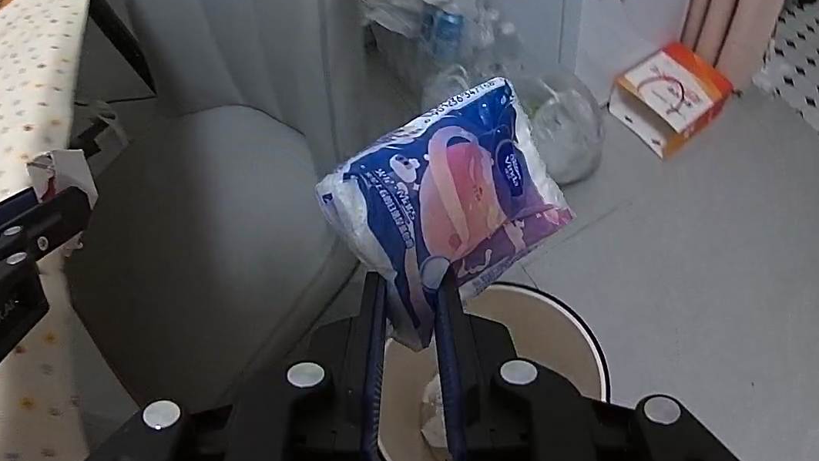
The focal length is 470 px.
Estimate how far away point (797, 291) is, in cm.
74.2
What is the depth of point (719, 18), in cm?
94.2
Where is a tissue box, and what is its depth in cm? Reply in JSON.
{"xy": [672, 94], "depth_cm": 98.2}
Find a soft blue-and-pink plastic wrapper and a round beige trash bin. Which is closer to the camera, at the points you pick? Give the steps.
Soft blue-and-pink plastic wrapper: at (458, 187), depth ~ 12.6 cm
Round beige trash bin: at (548, 334), depth ~ 48.9 cm
Depths: 12.6 < 48.9
Closer to the camera: soft blue-and-pink plastic wrapper
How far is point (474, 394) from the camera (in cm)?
7.4
